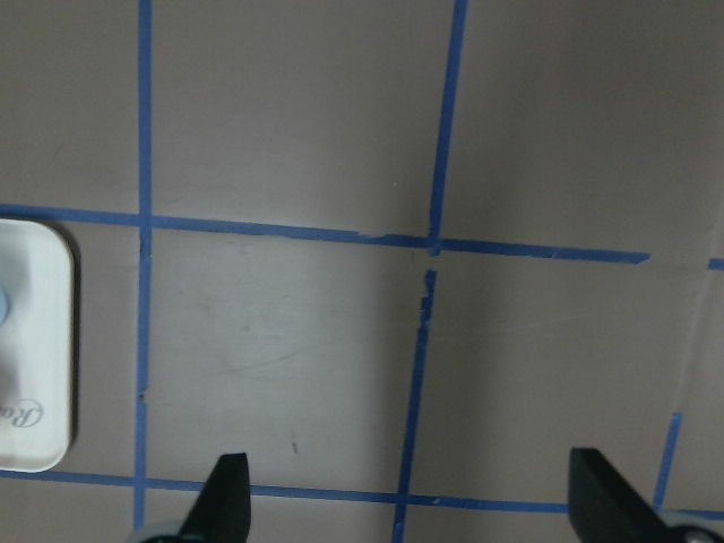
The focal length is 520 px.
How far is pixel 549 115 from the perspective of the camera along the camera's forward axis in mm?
457

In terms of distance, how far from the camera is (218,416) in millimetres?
475

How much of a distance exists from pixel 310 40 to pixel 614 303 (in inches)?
13.96

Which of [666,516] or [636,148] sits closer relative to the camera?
[636,148]

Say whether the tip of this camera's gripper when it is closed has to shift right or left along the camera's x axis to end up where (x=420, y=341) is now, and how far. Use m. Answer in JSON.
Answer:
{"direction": "right", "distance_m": 0.037}

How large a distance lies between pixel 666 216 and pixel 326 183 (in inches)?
11.99

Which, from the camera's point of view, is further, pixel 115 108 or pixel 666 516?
pixel 666 516

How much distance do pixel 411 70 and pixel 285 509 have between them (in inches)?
16.13

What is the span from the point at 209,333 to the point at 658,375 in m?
0.410

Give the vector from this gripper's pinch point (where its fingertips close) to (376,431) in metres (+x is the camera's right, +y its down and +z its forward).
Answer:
(-0.002, 0.087, 0.319)

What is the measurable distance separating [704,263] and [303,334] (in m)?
0.367

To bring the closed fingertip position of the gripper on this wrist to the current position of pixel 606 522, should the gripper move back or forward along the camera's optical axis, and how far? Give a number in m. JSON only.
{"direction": "back", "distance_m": 0.038}

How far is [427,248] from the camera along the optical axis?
1.525 feet

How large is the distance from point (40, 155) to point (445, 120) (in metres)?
0.350

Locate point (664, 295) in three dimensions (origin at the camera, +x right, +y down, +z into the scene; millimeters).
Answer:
(271, 20, 474)

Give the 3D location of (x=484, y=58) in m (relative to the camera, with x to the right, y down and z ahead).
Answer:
(0.103, -0.185, 0.451)

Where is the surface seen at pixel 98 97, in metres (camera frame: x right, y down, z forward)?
(-0.227, -0.150, 0.447)

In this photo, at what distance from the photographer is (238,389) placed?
18.63 inches

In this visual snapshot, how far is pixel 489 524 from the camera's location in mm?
490

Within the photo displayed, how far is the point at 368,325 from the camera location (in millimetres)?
470

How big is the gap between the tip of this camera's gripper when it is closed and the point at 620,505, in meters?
0.063

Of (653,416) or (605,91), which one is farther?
(653,416)

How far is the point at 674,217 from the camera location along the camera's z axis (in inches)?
18.42

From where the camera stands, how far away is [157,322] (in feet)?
1.529

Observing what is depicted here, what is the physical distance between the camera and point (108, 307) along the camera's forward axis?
46.4 cm
